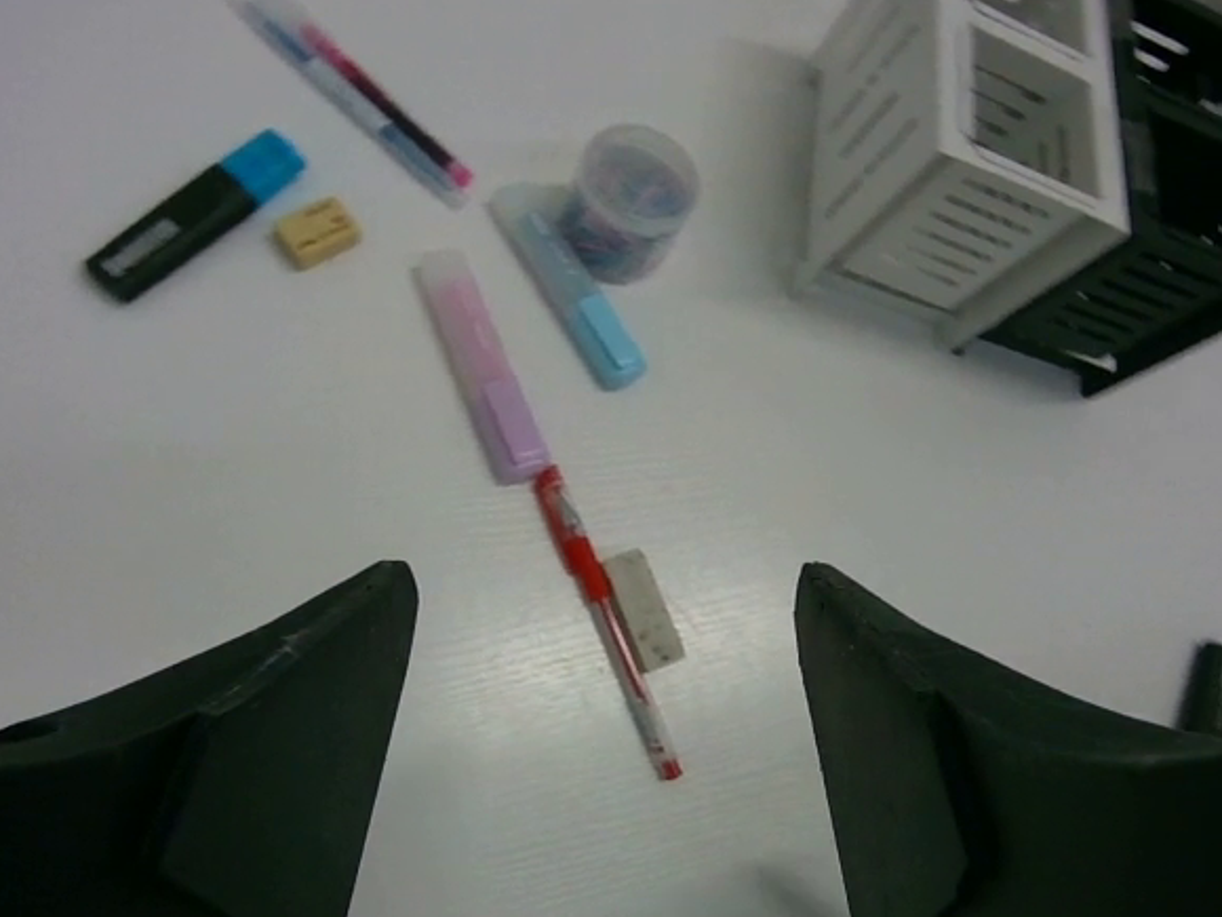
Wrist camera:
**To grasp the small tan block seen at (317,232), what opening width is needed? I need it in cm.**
3.3 cm

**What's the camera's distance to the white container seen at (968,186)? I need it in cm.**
37.3 cm

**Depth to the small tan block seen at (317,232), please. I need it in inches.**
14.7 in

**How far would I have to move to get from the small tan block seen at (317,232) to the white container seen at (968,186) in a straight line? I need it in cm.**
29.7 cm

